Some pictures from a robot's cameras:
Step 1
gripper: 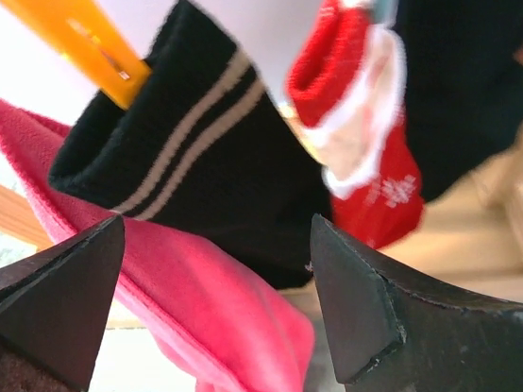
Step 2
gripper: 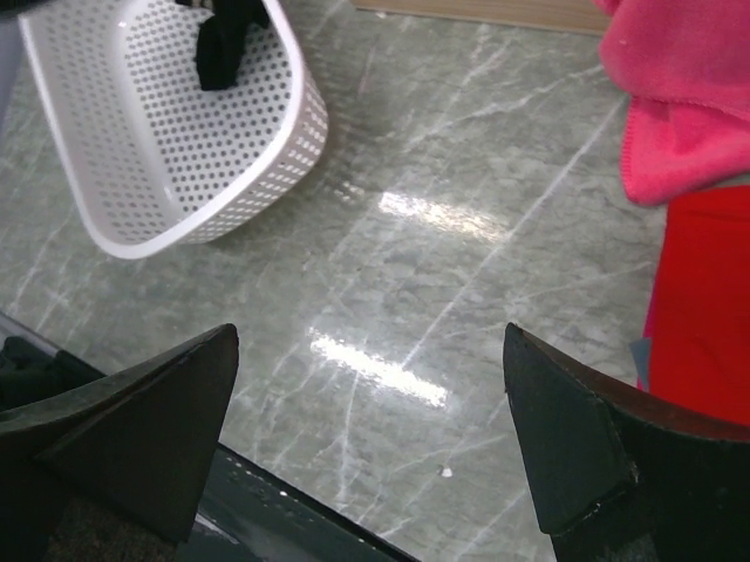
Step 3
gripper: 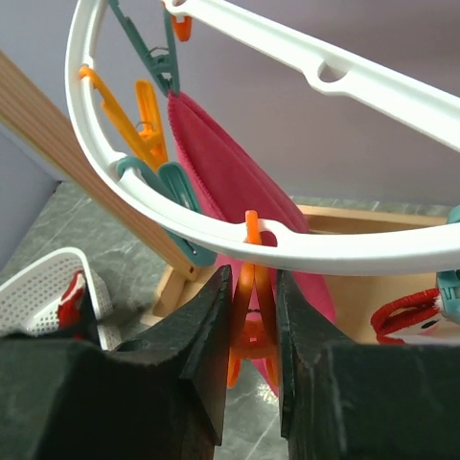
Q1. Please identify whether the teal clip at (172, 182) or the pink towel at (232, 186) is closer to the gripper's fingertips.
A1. teal clip

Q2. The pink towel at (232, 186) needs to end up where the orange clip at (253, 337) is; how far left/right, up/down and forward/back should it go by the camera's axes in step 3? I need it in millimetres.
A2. 23 to the right, 70 down and 172 back

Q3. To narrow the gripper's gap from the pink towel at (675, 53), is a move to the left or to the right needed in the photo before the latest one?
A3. right

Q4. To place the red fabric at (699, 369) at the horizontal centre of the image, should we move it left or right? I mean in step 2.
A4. left

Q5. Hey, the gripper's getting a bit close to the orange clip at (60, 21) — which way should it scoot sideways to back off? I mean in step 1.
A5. right

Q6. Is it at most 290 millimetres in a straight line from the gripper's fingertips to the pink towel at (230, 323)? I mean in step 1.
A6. Yep.

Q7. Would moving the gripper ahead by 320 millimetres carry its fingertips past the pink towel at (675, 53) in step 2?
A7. Yep.

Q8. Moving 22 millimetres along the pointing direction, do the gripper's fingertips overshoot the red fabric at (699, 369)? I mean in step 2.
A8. Nope.

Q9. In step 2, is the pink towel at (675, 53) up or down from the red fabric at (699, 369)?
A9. up

